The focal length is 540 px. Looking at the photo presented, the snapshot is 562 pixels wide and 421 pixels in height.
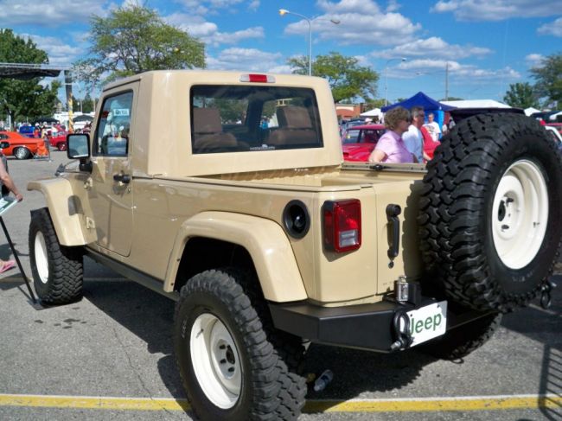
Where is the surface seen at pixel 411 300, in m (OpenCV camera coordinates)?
(0.63, 0.43, 2.58)

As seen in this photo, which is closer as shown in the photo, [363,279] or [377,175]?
[363,279]

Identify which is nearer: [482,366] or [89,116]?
[482,366]

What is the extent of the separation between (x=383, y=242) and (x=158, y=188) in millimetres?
1518

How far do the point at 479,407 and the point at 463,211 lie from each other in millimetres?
1443

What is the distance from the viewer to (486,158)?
2451mm

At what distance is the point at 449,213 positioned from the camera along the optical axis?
2.43 metres

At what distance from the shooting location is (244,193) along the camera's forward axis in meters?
2.74

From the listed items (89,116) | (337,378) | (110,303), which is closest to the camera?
(337,378)

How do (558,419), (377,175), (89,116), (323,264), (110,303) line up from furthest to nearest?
1. (89,116)
2. (110,303)
3. (377,175)
4. (558,419)
5. (323,264)

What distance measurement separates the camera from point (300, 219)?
249cm

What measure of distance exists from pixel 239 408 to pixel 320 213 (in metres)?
1.09

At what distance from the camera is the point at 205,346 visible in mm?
3018

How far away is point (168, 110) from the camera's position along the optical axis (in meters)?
3.56

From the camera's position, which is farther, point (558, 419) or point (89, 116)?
point (89, 116)

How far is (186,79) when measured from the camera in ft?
12.0

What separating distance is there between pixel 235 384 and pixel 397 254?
1.11m

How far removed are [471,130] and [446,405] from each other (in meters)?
1.68

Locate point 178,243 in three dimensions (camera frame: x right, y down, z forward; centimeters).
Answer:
(-57, 18, 301)

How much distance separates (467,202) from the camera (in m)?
2.40

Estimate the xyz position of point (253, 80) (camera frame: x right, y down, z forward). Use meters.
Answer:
(-0.21, -0.99, 4.08)

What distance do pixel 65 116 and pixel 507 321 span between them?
79.5 meters

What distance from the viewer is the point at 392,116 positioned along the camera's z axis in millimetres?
5664
